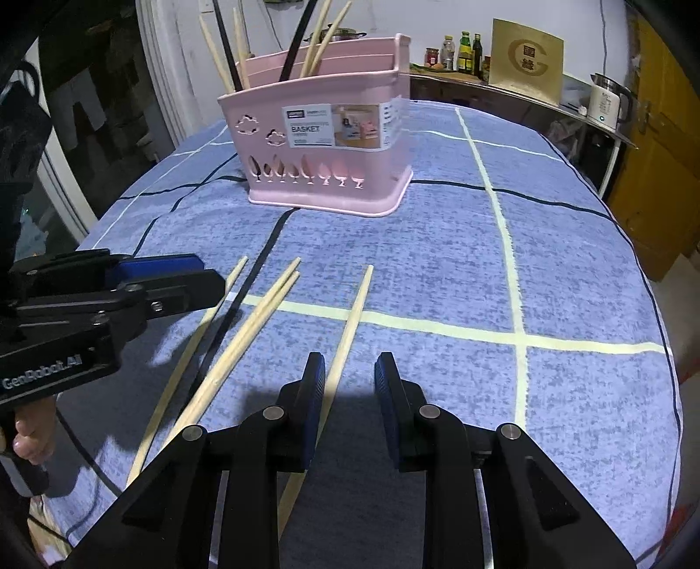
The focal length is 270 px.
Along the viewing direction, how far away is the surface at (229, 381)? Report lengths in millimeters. Its depth is about 129 mm.
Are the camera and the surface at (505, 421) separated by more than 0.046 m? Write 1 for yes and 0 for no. 1
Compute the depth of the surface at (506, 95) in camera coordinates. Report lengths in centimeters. The camera is 67.3 cm from the surface at (506, 95).
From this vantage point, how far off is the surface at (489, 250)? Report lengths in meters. I'd estimate 0.164 m.
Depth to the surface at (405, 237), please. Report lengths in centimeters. About 17.9 cm from the camera.
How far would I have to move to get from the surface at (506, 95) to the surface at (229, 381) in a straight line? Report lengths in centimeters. The distance is about 117.1 cm.
